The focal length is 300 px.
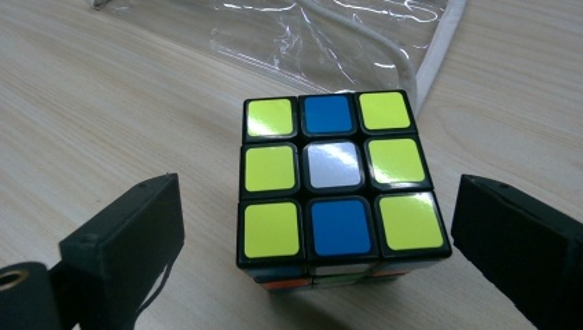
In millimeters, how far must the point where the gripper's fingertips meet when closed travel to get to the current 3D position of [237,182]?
52

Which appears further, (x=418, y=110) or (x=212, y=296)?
(x=418, y=110)

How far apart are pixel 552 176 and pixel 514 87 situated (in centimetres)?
5.7

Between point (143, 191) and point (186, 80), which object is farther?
point (186, 80)

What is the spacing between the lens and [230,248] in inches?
5.31

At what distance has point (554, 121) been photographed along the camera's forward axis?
15.9 centimetres

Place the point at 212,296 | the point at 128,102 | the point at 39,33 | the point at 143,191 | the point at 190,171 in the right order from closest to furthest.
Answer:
the point at 143,191 < the point at 212,296 < the point at 190,171 < the point at 128,102 < the point at 39,33

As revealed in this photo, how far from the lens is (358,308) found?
0.121m

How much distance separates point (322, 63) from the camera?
0.609 feet

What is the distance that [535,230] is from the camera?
6.4 centimetres

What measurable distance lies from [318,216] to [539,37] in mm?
208

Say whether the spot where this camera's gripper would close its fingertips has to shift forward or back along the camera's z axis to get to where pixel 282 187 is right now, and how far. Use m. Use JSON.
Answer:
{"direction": "back", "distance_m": 0.025}

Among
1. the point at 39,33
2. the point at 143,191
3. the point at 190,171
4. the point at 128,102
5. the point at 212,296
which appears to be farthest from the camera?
the point at 39,33

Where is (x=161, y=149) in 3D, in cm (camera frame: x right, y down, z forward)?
(-7.0, -0.8, 16.2)

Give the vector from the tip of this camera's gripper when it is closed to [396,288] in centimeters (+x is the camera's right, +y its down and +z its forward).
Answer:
(3.5, 4.5, 1.1)

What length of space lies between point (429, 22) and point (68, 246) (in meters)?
0.227

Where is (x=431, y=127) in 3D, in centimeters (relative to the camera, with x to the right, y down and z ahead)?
(7.5, -2.0, 16.0)

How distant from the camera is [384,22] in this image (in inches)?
7.92

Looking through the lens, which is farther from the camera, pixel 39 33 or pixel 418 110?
pixel 39 33

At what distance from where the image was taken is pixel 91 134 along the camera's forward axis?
0.169 meters

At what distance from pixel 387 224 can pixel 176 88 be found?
0.153m

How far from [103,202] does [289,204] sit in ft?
0.370

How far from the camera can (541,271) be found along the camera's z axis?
0.206ft

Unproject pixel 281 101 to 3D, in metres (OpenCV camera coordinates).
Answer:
(-0.003, -0.022, 0.103)

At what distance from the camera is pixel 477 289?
12.2 centimetres

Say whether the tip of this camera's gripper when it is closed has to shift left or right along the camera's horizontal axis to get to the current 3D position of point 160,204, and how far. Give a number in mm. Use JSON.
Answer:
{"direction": "left", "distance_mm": 41}

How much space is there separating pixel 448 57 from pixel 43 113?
0.250m
